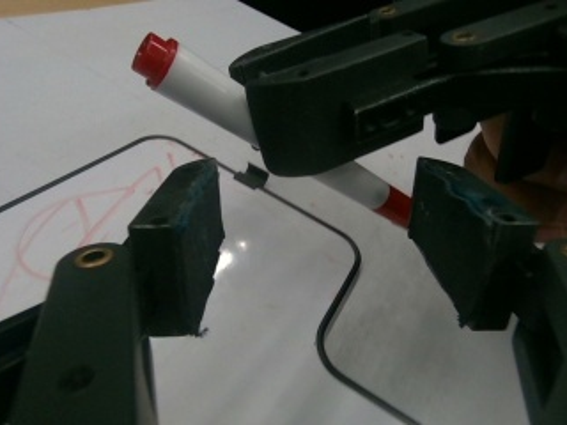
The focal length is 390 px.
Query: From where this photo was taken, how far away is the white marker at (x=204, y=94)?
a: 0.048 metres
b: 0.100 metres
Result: b
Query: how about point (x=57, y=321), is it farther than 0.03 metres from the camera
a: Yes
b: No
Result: a
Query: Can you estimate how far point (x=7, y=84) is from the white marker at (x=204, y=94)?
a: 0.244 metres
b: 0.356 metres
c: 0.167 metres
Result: a
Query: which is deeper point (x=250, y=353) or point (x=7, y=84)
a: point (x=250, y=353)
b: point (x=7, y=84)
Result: b
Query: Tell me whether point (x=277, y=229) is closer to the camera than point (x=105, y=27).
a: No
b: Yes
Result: b
